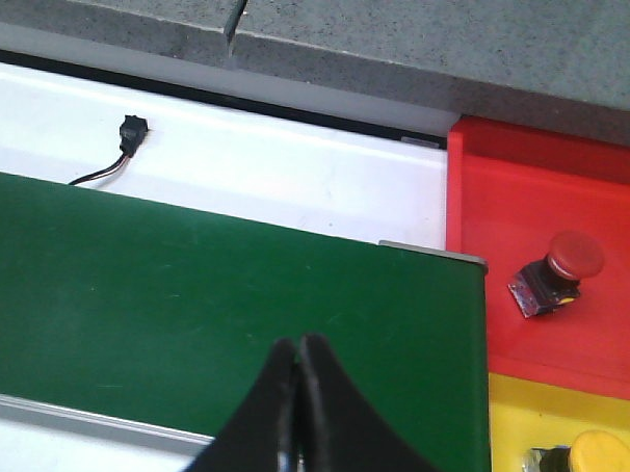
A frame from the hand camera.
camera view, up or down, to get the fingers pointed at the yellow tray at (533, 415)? down
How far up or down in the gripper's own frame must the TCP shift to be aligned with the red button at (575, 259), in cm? down by 7.1 cm
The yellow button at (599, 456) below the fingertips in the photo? yes
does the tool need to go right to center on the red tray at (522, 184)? yes
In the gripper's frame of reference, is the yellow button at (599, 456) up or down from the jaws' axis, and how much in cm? down by 14.8 cm
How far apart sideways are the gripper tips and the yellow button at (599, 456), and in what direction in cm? right by 16.9 cm
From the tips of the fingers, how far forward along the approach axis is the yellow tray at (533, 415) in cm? approximately 21.1 cm
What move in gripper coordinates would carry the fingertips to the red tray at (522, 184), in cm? right by 21.6 cm, down by 5.6 cm, forward by 39.0 cm
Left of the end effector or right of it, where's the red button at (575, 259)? right
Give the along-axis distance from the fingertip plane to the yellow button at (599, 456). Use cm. approximately 13.3 cm
